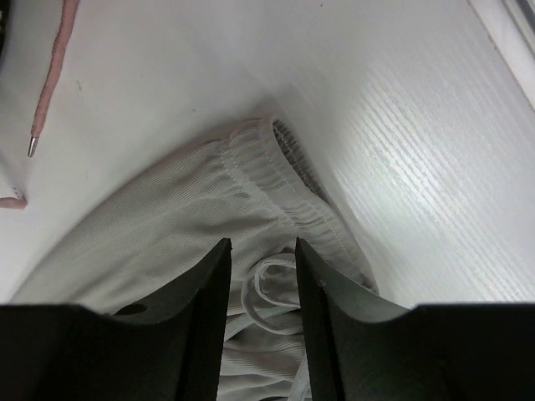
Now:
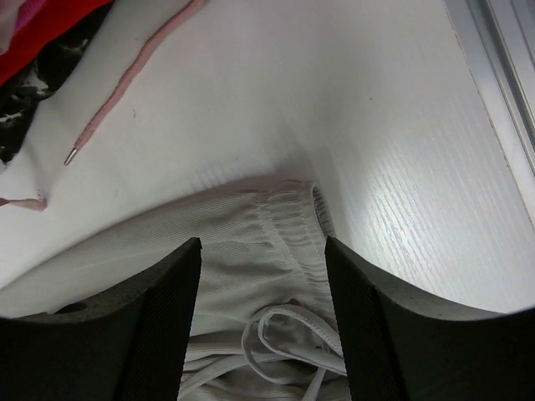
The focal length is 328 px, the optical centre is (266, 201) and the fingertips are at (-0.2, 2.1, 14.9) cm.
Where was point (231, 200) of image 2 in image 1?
[194, 156]
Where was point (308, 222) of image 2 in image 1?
[274, 160]
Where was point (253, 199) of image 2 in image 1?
[216, 148]
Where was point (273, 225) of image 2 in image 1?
[241, 171]
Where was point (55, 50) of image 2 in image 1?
out of view
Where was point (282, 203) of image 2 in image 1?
[244, 144]
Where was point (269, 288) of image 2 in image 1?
[258, 241]
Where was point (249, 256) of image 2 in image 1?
[230, 211]
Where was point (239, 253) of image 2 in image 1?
[220, 210]
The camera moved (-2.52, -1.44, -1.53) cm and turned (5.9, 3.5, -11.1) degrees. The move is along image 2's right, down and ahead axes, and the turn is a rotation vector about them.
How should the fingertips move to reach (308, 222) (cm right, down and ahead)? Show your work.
In image 1: (274, 160)
Lens distortion: small
With the camera's turn undone = (274, 160) rotated by (-5.9, -3.5, 11.1) degrees = (259, 194)
Disparity in x = 259 - 308 = -49 px
Pixels from centre = 259 - 266 = -7 px
Depth = (focal length * move right - pixels from centre * move ahead) / disparity = (328 * (-2.52) - (-7) * (-1.53)) / (-49) = (-826.56 - 10.71) / (-49) = -837.27 / (-49) = 17.1 cm
Right of the camera = (x - centre x) * depth / focal length = (308 - 266) * 17.1 / 328 = 2.2 cm
Down from the camera = (y - centre y) * depth / focal length = (222 - 201) * 17.1 / 328 = 1.1 cm
From the fingertips = (right, down, depth) - fingertips = (2.2, 1.1, 17.1) - (-0.2, 2.1, 14.9) = (2.4, -1.0, 2.2) cm
If I closed now, would that point be between the fingertips? no
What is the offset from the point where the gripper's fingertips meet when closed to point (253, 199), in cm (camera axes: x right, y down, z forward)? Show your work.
In image 1: (216, 148)
Lens distortion: small
With the camera's turn undone = (216, 148) rotated by (-5.9, -3.5, 11.1) degrees = (204, 171)
Disparity in x = 204 - 253 = -49 px
Pixels from centre = 204 - 266 = -62 px
Depth = (focal length * move right - pixels from centre * move ahead) / disparity = (328 * (-2.52) - (-62) * (-1.53)) / (-49) = (-826.56 - 94.86) / (-49) = -921.42 / (-49) = 18.8 cm
Right of the camera = (x - centre x) * depth / focal length = (253 - 266) * 18.8 / 328 = -0.7 cm
Down from the camera = (y - centre y) * depth / focal length = (199 - 201) * 18.8 / 328 = -0.1 cm
From the fingertips = (right, down, depth) - fingertips = (-0.7, -0.1, 18.8) - (-0.2, 2.1, 14.9) = (-0.5, -2.2, 3.9) cm
If I closed now, would that point be between the fingertips? no
